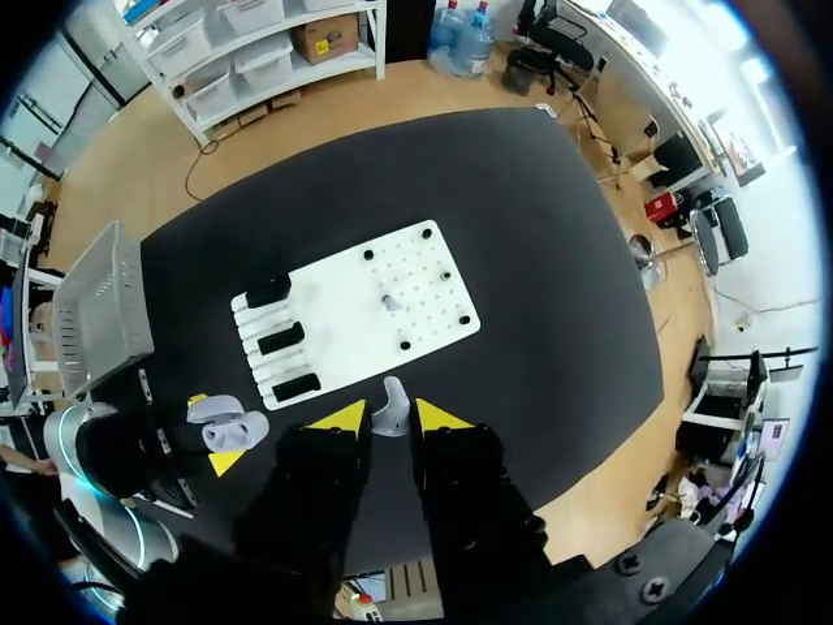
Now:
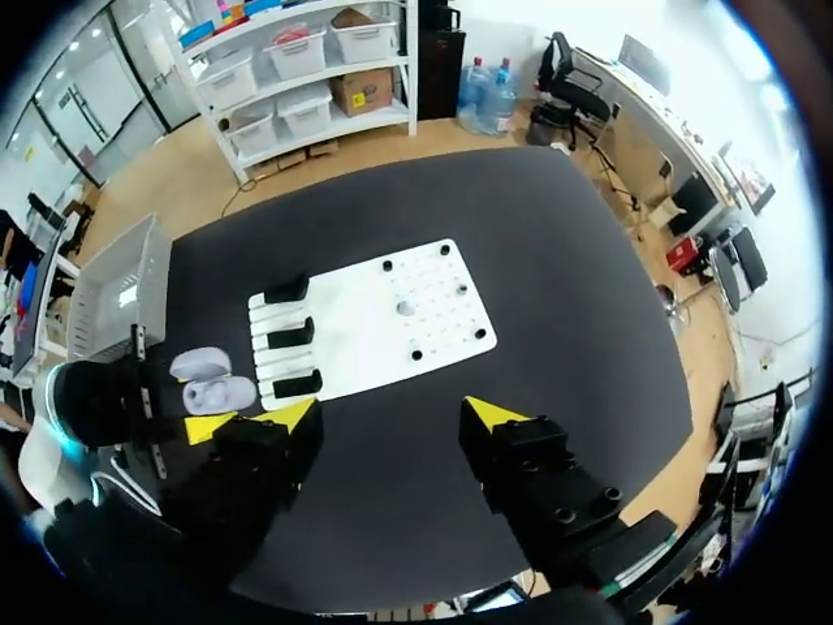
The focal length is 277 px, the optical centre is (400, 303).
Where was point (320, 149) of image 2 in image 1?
[283, 100]
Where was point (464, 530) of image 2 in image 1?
hidden
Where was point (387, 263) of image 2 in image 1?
[368, 252]
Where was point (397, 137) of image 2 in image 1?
[364, 81]
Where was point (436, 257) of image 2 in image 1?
[418, 241]
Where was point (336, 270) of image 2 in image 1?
[316, 262]
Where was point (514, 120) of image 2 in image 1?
[490, 63]
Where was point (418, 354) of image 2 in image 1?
[406, 344]
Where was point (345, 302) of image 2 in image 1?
[329, 297]
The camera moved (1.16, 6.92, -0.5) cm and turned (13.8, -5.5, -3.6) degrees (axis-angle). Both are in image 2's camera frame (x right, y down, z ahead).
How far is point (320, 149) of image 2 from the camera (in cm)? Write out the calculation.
Match in image 1: (283, 100)
Lens distortion: too large to triangulate
Estimated depth ≈ 146.6 cm
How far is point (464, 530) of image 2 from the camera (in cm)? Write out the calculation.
Match in image 1: hidden, so can't triangulate
Estimated depth ≈ 23.8 cm
